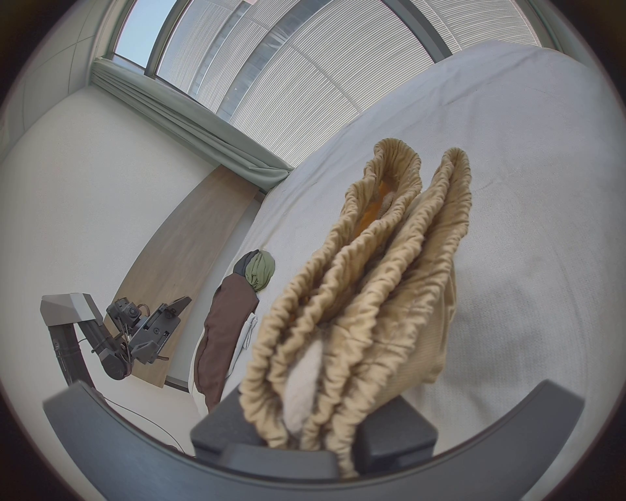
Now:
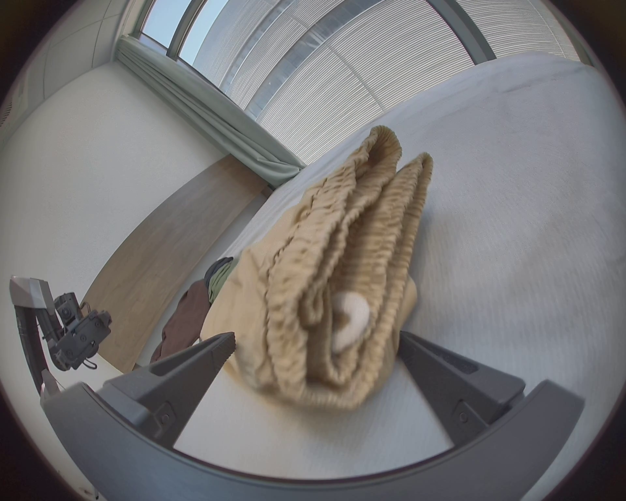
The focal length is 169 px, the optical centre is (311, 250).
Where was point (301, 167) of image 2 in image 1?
[289, 170]
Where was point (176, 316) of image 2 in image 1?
[218, 306]
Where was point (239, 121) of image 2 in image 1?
[227, 134]
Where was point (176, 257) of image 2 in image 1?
[190, 266]
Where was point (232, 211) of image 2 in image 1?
[233, 217]
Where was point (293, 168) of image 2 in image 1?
[282, 171]
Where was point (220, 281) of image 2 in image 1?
[261, 266]
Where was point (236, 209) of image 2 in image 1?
[235, 215]
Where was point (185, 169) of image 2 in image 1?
[181, 184]
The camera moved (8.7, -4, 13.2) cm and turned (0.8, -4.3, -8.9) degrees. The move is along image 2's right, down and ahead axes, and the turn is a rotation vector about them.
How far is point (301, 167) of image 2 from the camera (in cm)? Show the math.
Same point in image 1: (289, 170)
Lens distortion: small
Without the rotation = (289, 170) rotated by (-0.8, 4.3, 8.9) degrees = (314, 172)
Shift in x = 314 - 301 = 13 px
Pixels from centre = 314 - 311 = 3 px
Depth = (focal length * move right - pixels from centre * move ahead) / shift = (169 * 8.7 - 3 * 13.2) / 13 = (1470.3 - 39.6) / 13 = 1430.7 / 13 = 110.1 cm
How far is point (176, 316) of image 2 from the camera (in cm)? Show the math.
Same point in image 1: (218, 306)
Lens distortion: too large to triangulate
Depth: about 36.6 cm
